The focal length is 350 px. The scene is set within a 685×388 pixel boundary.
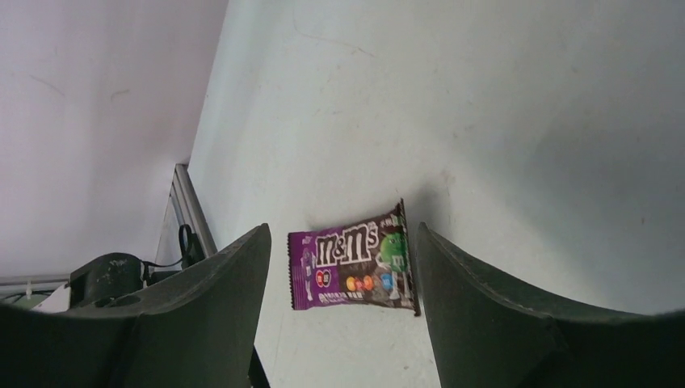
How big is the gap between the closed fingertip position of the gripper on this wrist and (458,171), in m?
0.080

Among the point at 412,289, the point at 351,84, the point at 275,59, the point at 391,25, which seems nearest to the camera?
the point at 412,289

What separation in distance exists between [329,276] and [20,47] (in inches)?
22.75

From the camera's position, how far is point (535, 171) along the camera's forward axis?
0.514ft

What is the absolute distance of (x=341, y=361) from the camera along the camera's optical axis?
252mm

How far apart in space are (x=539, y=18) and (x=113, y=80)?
24.80 inches

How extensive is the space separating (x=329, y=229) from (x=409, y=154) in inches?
3.35

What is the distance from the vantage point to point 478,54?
0.606 ft

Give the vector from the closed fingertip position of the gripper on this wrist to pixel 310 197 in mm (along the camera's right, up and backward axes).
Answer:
(-29, 14, -152)

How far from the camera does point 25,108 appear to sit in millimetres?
527

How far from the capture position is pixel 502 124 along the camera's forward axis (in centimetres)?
17.1

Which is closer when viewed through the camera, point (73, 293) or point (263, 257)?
point (263, 257)

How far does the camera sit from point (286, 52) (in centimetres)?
36.2

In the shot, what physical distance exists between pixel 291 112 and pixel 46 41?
435mm

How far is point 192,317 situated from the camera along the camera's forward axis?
2.86 inches

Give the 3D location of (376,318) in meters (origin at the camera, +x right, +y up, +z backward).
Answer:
(0.020, -0.082, -0.228)

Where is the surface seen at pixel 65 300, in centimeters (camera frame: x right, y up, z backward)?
(-32.8, -12.4, -40.2)

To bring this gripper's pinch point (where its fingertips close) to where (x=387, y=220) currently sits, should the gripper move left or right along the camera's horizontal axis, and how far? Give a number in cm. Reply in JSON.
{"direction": "right", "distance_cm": 2.6}

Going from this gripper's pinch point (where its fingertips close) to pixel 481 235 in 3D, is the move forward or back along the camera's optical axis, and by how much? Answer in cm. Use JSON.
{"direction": "forward", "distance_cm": 2.6}

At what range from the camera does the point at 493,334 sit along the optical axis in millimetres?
73

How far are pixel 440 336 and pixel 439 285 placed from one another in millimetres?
16

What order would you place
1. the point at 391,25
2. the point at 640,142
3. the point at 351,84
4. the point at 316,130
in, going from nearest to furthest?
the point at 640,142
the point at 391,25
the point at 351,84
the point at 316,130

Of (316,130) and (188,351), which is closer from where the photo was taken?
(188,351)

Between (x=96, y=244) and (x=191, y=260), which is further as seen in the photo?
(x=96, y=244)

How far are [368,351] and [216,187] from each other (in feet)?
1.185

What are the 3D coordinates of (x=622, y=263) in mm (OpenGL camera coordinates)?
(104, -26, -129)

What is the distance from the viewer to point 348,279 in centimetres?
22.6
